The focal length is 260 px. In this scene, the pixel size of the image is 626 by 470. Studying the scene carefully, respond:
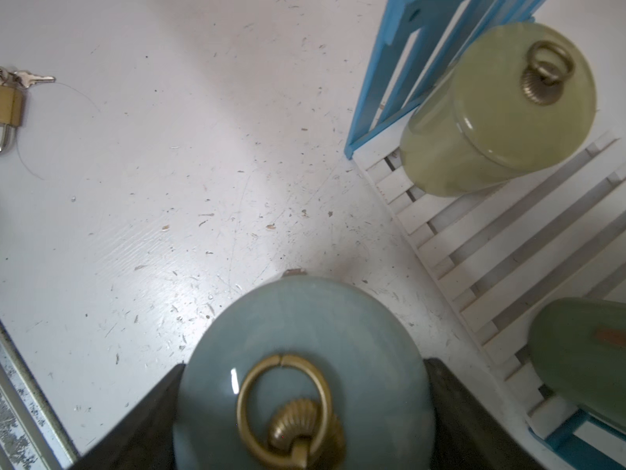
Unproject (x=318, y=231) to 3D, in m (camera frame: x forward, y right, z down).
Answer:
(0.240, 0.005, -0.003)

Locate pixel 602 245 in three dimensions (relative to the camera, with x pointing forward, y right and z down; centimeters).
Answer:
(24.8, 26.1, 0.9)

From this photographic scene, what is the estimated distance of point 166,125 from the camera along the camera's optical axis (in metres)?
0.236

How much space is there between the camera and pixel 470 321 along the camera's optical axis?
0.229 meters

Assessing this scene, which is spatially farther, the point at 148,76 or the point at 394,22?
the point at 148,76

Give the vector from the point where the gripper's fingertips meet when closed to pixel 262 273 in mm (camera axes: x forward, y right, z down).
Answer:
(138, -42, -17)

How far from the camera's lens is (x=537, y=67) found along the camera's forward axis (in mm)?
135

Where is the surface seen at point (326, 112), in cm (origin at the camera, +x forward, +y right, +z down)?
(24.9, 1.3, -10.9)

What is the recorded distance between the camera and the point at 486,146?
0.469ft

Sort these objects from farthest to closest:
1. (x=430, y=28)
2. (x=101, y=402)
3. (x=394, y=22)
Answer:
(x=101, y=402)
(x=430, y=28)
(x=394, y=22)

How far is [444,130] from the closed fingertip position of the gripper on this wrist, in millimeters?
150

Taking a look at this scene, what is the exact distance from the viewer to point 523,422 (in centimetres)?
24.1

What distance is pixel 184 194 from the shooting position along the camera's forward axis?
23.3 centimetres

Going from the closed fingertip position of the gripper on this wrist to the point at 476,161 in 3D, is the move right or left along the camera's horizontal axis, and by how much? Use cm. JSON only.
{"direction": "right", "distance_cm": 9.8}

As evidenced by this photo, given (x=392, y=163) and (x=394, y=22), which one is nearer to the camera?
(x=394, y=22)

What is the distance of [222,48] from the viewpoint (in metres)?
0.245

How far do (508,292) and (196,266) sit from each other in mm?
272

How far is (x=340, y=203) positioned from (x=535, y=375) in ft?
0.685

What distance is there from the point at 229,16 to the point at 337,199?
0.197m

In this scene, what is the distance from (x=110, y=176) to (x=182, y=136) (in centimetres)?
7.2

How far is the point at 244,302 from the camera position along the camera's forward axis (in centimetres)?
9.1

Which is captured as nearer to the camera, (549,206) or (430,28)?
(430,28)

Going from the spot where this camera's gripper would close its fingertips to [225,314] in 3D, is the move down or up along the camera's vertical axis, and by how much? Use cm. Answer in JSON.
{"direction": "up", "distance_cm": 2.3}

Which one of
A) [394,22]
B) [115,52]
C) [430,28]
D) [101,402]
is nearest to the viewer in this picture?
[394,22]

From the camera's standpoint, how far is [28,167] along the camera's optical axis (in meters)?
0.223

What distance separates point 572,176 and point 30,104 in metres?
0.499

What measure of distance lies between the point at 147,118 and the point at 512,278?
13.91 inches
